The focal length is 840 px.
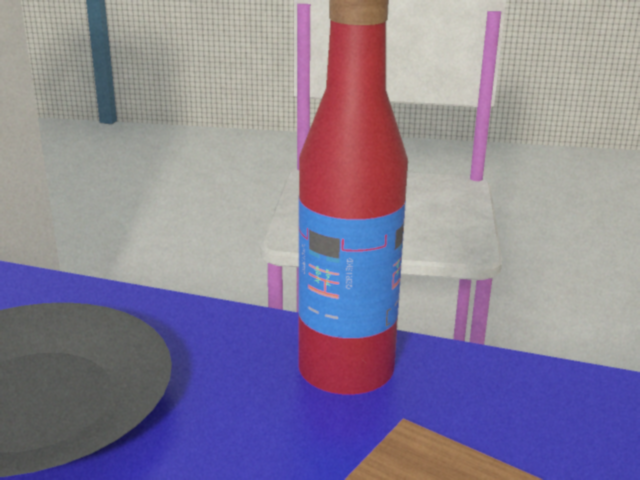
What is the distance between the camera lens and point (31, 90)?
5.503ft

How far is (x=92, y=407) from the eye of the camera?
476mm

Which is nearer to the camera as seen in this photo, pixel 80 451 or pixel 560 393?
pixel 80 451

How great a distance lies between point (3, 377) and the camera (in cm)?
50.0

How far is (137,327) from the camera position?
525 mm

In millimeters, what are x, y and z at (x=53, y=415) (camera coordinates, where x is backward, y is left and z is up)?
(-469, 149, -98)

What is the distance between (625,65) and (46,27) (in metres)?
2.25

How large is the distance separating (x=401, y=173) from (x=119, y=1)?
10.061ft

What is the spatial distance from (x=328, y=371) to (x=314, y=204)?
10.5 centimetres

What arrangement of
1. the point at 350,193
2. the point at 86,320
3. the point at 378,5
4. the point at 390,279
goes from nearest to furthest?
the point at 378,5, the point at 350,193, the point at 390,279, the point at 86,320

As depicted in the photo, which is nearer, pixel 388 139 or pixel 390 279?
pixel 388 139

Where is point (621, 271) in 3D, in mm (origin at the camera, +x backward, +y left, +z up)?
(-2411, -867, -91)

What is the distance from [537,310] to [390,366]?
5.887ft

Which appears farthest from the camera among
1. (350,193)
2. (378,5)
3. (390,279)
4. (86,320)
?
(86,320)

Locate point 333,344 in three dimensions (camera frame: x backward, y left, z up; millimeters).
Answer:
(-482, -8, -60)

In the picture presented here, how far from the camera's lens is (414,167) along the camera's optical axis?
3093 mm

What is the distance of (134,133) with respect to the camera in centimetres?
337.2

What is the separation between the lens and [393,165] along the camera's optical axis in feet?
1.45

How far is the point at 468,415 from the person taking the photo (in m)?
0.48

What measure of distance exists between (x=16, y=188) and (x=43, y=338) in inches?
48.72

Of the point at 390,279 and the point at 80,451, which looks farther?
the point at 390,279

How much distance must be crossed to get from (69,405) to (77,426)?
2.0cm

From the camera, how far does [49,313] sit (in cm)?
54.1
